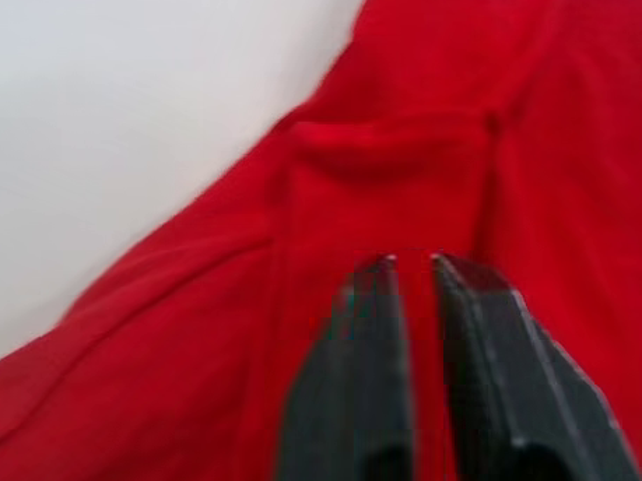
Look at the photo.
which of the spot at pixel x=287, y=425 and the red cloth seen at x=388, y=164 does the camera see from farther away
red cloth seen at x=388, y=164
